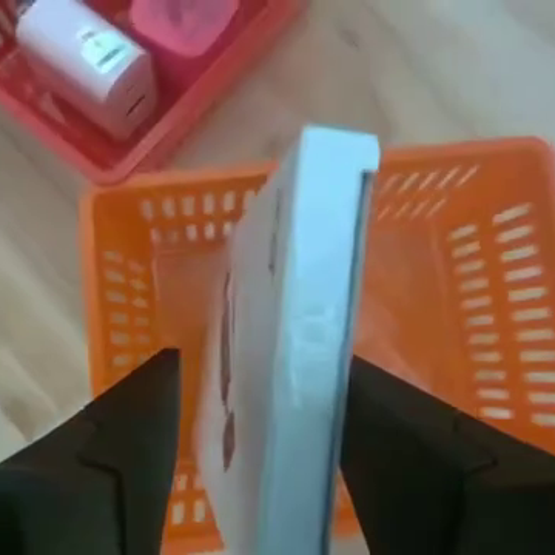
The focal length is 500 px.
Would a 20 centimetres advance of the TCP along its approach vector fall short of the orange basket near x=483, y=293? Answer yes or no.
No.
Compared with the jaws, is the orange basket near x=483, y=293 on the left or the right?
Right.
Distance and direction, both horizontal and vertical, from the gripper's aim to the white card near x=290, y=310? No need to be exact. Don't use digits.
Right: zero centimetres / up: two centimetres.
